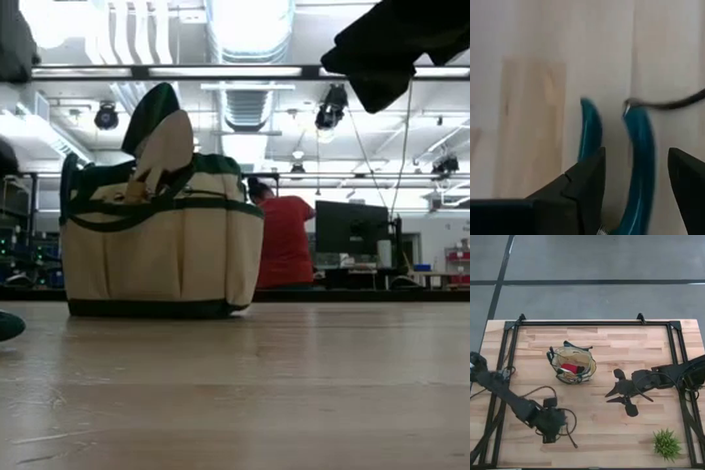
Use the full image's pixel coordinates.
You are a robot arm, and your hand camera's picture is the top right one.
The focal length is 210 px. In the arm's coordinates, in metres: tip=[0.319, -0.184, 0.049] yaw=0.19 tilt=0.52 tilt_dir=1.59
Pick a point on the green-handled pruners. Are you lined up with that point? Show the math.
Green-handled pruners: pixel (644, 156)
Spot straight below the gripper: (633, 156)
Gap right in the picture ≈ 0.006 m
Gap up in the picture ≈ 0.000 m
Picture right, in the arm's axes = (cos(yaw), sin(yaw)) = (cos(0.19), sin(0.19)) = (0.982, 0.189)
Picture up, in the arm's axes = (-sin(yaw), cos(yaw)) = (-0.189, 0.982)
Move = gap right * picture right + gap up * picture up = 0.006 * (0.982, 0.189) + 0.000 * (-0.189, 0.982) = (0.006, 0.001) m
Goal = tip + move = (0.319, -0.184) + (0.006, 0.001) = (0.325, -0.183) m
Distance to move = sqrt(0.006^2 + 0.001^2) = 0.006 m
Lined up (within 0.02 m)? 0.006 < 0.02, so yes
